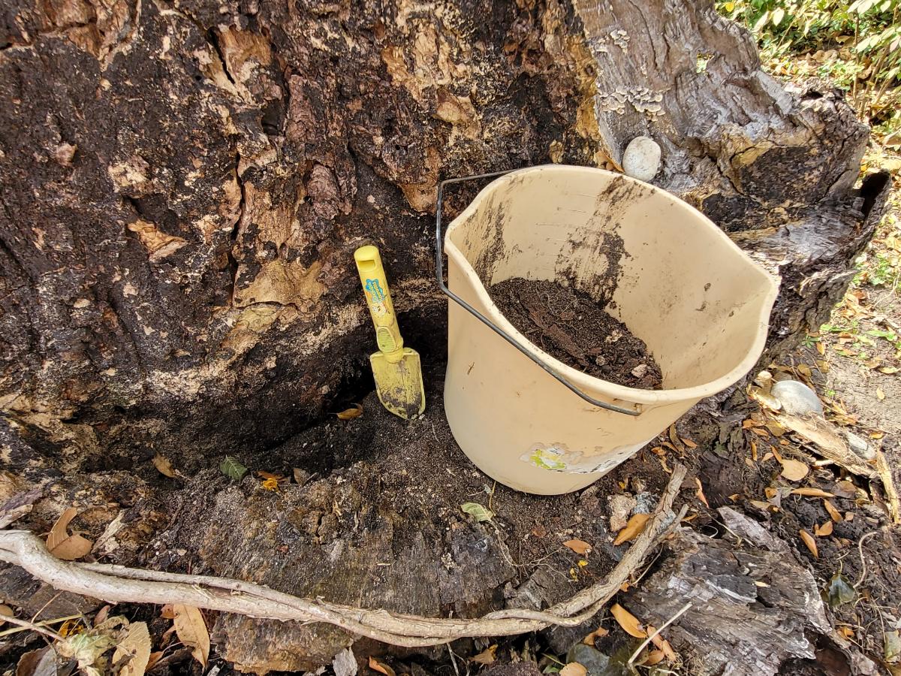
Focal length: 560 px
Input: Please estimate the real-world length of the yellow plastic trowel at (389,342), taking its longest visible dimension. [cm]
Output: about 18.9 cm
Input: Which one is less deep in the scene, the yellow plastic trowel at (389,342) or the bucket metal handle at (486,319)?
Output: the bucket metal handle
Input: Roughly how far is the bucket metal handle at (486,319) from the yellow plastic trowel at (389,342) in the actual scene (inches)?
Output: about 7.3 in
